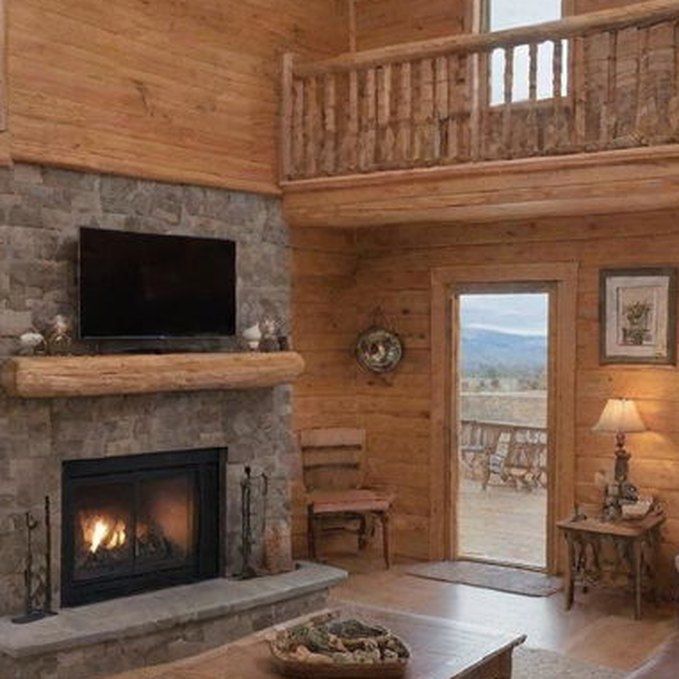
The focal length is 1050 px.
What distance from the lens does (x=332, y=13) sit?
24.6 ft

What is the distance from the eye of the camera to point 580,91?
621cm

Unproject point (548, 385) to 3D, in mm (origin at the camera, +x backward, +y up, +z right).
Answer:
(-7118, -316, 1417)

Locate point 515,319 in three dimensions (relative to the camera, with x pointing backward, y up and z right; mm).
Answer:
(-7857, 143, 1316)

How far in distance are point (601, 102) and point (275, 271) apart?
7.26 ft

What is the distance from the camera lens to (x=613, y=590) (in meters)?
6.65

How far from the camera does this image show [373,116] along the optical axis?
21.3 feet

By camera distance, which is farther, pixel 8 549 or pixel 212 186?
pixel 212 186

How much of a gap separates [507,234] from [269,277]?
67.7 inches

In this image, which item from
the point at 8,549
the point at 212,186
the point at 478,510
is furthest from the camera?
the point at 478,510

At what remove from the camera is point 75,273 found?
5.61 meters

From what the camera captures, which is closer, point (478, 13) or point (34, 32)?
point (34, 32)

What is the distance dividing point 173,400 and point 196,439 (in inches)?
11.6

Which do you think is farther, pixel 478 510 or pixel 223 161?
pixel 478 510

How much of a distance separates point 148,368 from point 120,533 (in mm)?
995

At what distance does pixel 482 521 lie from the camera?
8.80m

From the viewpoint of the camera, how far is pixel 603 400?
22.5ft

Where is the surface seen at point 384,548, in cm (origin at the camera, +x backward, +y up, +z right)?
(-741, -149, 32)

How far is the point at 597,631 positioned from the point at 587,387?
1.73 meters

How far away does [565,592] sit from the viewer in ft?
20.9

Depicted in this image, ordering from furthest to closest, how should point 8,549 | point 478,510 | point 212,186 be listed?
1. point 478,510
2. point 212,186
3. point 8,549

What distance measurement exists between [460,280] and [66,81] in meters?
3.07

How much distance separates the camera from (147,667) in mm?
5233
